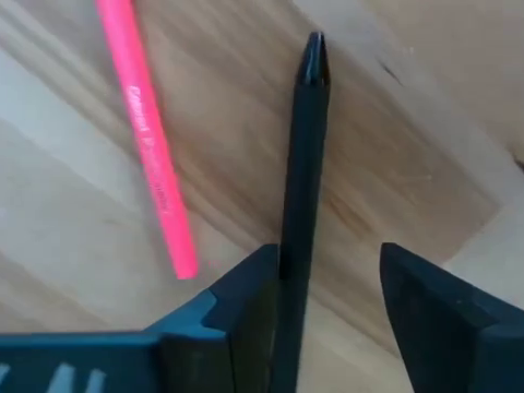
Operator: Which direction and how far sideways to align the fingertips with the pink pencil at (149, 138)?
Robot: left 2.1 inches
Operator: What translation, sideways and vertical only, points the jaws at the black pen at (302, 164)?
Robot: left 0.4 inches, up 1.1 inches
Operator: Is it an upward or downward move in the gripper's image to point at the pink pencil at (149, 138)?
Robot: up
